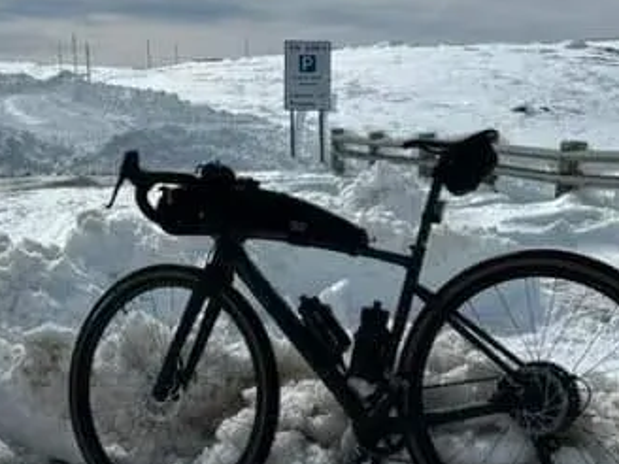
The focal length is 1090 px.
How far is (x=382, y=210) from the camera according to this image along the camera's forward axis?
8.61m

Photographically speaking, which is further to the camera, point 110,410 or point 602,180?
point 602,180

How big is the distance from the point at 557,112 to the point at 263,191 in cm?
3933

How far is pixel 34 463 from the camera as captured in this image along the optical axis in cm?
417

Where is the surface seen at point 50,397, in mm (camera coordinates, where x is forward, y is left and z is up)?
(4283, 1034, -658)

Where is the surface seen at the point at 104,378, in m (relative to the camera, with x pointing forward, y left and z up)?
(4.09, 0.78, -0.55)

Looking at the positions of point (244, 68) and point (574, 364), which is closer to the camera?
point (574, 364)

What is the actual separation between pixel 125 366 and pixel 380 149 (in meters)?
14.7

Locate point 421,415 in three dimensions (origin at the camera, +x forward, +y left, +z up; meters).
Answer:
(3.50, -0.36, -0.59)

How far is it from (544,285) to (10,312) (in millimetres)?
2982

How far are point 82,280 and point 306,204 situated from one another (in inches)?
97.1

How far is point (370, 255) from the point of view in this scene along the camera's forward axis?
3.77 metres

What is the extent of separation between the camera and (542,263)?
11.5 feet

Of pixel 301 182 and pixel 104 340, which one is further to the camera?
pixel 301 182

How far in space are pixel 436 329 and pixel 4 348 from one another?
1964 millimetres

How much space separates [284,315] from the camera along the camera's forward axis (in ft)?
12.4

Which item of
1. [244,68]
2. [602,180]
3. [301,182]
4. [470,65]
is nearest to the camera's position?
[602,180]

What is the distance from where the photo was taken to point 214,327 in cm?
397

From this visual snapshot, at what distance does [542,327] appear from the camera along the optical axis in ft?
12.1

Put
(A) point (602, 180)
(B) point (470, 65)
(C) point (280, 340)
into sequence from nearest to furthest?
1. (C) point (280, 340)
2. (A) point (602, 180)
3. (B) point (470, 65)

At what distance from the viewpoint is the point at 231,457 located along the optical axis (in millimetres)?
3736

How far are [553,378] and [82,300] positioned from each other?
3054mm

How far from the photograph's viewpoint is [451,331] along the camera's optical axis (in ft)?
12.2
